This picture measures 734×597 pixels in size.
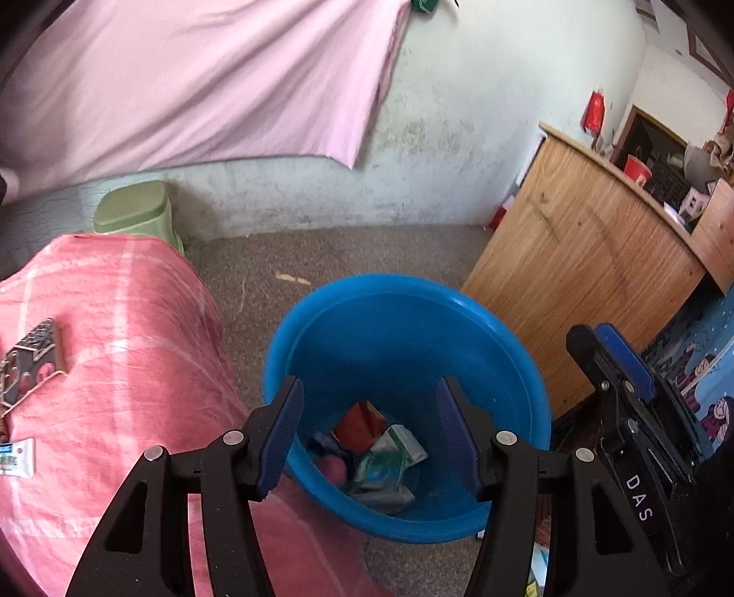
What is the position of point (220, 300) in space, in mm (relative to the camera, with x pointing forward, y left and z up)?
(801, 451, -2)

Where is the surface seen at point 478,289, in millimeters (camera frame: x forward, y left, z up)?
(628, -258, 22)

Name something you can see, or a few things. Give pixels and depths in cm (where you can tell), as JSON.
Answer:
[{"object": "white-green packet", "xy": [403, 444], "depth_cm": 40.6}, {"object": "speckled floor", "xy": [346, 251], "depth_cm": 114.4}, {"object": "blue basin", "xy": [407, 321], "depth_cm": 34.0}, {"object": "dark patterned wrapper", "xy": [30, 358]}, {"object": "red carton", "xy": [360, 423], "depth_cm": 41.9}, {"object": "pink checked cloth", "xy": [132, 367], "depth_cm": 11.7}]

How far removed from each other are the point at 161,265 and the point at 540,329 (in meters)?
0.621

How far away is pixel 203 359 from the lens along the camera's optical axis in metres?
0.211

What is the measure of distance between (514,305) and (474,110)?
107.8 cm

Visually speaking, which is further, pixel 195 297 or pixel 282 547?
pixel 195 297

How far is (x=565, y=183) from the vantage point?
0.402m

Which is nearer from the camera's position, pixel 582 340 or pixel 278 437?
pixel 278 437

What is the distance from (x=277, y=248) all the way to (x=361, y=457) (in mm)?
851

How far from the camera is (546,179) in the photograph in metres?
0.432

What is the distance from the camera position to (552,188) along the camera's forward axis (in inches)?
16.83

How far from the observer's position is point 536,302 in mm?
507

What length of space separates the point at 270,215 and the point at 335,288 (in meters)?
0.889

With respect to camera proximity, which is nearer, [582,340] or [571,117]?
[582,340]

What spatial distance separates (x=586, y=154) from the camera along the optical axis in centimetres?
34.6

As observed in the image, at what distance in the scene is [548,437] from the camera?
20.6 centimetres

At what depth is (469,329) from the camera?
320mm
